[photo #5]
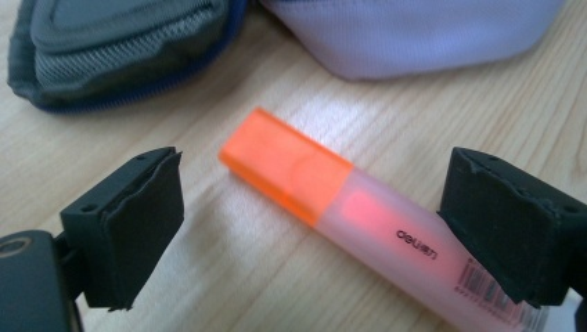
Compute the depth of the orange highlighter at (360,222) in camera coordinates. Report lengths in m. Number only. 0.092
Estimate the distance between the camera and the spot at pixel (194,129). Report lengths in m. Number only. 0.120
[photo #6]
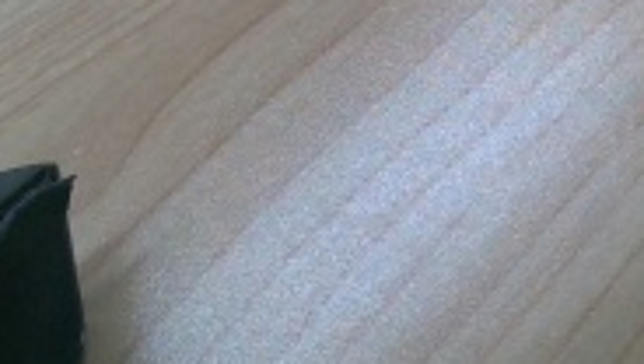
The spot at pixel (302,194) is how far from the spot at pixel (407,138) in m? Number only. 0.017
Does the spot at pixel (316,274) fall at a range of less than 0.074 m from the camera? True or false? false
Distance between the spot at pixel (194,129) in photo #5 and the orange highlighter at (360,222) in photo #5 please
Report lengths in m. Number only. 0.074
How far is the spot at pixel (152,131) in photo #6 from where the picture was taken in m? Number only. 0.112
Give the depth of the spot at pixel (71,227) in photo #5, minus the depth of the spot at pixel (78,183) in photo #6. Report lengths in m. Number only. -0.049
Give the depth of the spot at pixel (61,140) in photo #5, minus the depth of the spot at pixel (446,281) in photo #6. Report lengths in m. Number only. 0.022
